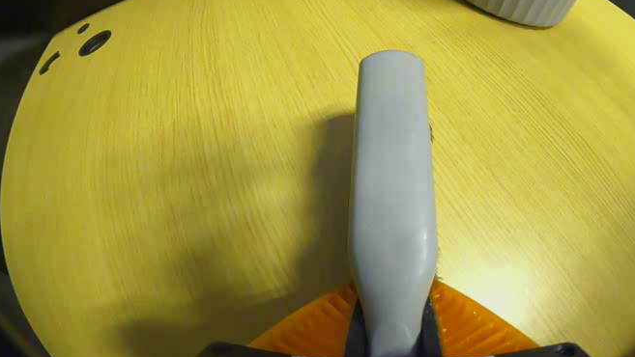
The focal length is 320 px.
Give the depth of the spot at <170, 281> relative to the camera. About 16.8 cm
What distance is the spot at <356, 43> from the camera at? About 24.2 cm
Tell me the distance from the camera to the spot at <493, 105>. About 20.7 cm
